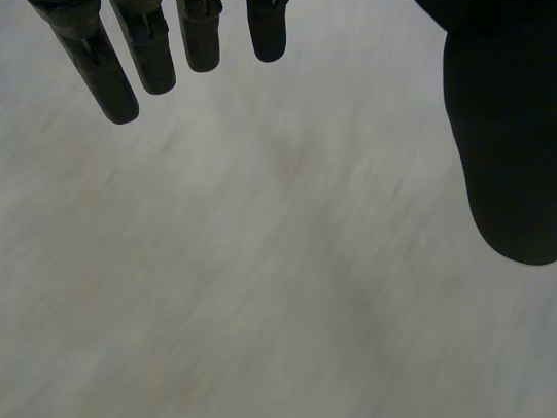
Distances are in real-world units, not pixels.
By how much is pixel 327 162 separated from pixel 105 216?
38.0 centimetres

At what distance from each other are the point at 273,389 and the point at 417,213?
1.251 feet

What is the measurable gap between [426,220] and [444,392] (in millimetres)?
280

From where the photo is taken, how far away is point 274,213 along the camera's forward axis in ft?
2.206

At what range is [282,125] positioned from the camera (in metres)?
0.728

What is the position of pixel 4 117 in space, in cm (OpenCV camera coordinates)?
(-44.4, -14.8, 65.2)

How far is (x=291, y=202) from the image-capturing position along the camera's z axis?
683 millimetres

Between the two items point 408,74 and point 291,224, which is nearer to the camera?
point 291,224

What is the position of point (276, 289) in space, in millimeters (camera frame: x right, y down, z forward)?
(-3, 126, 633)

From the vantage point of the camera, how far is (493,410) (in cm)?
62.4

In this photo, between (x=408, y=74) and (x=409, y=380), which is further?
(x=408, y=74)

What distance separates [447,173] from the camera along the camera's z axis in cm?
74.9

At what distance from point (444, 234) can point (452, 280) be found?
8.1 centimetres

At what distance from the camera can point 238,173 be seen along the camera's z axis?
2.249 ft

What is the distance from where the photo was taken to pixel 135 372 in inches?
22.25

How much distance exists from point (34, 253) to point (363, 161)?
55.4 centimetres

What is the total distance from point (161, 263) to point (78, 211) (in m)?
0.152

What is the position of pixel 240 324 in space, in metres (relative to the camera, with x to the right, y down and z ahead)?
(-0.057, 0.174, 0.607)

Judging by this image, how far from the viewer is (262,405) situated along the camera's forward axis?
57.7cm

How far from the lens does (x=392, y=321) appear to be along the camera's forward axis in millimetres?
645
